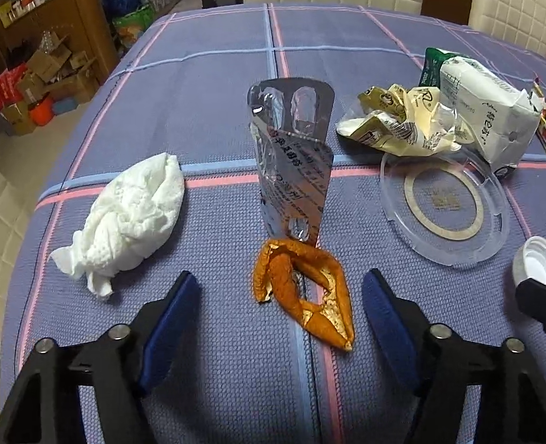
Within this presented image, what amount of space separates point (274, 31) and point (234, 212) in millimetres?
248

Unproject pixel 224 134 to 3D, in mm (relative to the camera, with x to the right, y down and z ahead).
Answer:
(-32, -57, 175)

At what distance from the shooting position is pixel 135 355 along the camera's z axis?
2.55 inches

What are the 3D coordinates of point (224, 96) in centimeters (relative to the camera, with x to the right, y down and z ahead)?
(-3.8, -9.6, 19.9)

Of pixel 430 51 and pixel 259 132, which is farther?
pixel 430 51

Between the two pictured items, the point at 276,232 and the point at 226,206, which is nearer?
the point at 276,232

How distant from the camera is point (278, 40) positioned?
25.5cm

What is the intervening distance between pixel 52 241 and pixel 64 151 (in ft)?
0.30

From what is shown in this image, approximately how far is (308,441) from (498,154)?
7.25 inches

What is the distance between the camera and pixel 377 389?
96mm

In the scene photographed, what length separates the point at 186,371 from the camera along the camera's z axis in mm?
103

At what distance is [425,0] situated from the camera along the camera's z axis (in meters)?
0.45

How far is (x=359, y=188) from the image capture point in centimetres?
14.9

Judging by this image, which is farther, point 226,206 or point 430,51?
point 430,51

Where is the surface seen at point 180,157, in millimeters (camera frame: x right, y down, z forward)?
(-58, -40, 166)

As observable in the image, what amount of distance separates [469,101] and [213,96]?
185 millimetres

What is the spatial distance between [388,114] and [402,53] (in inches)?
7.64

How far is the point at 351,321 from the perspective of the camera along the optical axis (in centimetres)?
10.1

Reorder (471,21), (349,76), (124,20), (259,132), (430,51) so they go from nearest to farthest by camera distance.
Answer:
(259,132)
(430,51)
(349,76)
(471,21)
(124,20)

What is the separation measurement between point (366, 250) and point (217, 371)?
8.8 centimetres

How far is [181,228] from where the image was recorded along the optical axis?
0.458 ft

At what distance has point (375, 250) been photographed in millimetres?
130

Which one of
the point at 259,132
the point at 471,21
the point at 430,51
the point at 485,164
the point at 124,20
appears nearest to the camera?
the point at 259,132
